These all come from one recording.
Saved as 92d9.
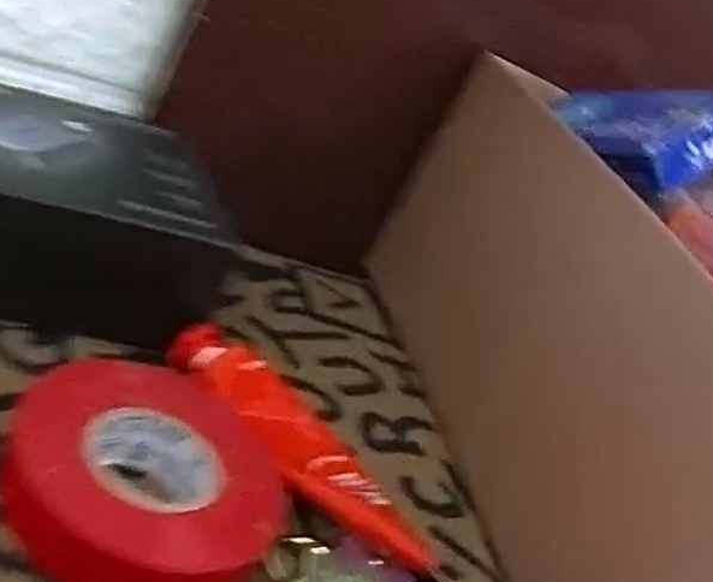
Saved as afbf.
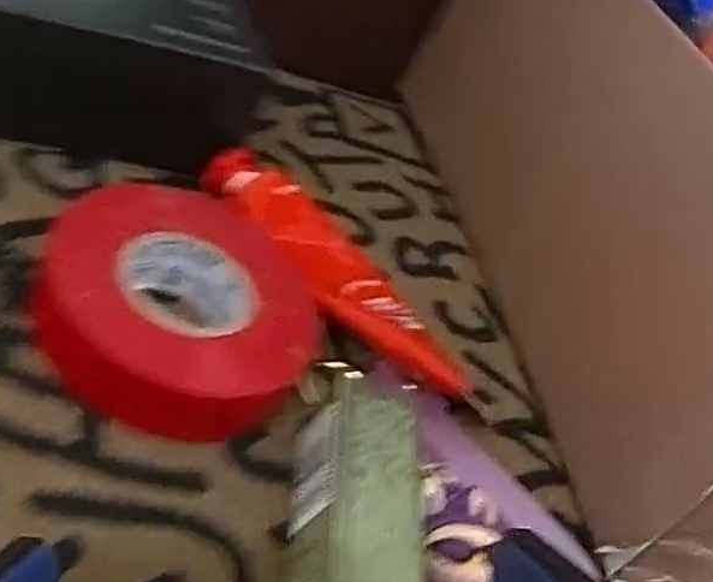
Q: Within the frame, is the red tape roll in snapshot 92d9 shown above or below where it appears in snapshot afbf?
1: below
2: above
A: 1
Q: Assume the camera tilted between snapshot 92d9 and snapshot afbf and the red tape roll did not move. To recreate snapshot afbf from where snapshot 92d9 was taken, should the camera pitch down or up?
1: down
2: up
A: 1
